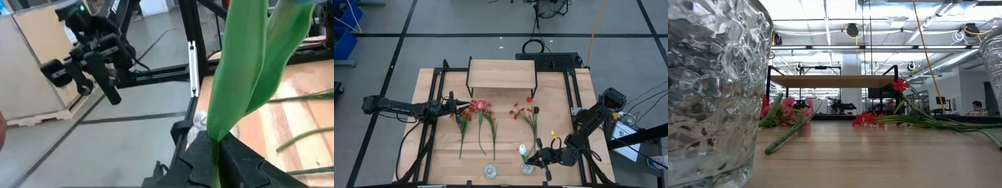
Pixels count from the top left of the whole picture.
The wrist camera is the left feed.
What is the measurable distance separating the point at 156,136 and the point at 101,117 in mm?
809

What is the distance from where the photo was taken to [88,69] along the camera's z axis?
54.0 cm

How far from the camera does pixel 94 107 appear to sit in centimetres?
270.8

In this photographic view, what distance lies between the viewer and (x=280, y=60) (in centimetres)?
10.8

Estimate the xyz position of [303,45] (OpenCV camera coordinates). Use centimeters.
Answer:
(37.3, -13.2, 59.5)

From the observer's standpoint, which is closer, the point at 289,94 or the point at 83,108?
the point at 289,94

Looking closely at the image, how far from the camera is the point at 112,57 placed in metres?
0.545

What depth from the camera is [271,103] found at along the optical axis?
45.3cm

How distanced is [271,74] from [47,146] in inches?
98.24

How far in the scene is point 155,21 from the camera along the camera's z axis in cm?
553.1

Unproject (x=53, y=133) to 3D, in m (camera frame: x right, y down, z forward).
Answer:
(-1.144, 0.405, 2.445)

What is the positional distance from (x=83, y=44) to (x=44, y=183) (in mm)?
1650

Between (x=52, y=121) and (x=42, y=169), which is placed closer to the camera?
(x=42, y=169)

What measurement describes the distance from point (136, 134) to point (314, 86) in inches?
66.00

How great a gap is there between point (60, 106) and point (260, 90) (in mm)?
2723

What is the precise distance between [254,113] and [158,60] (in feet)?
9.576

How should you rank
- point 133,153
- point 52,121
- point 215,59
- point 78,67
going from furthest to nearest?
point 52,121 > point 133,153 > point 215,59 > point 78,67

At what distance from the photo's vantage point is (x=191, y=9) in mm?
575

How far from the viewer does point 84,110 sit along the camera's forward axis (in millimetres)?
2730

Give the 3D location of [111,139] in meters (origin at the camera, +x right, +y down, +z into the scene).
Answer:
(-0.476, 0.395, 2.046)

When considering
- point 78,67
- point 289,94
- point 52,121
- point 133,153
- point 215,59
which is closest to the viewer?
point 289,94

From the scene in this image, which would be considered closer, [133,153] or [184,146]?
[184,146]

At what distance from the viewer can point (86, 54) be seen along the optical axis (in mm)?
513
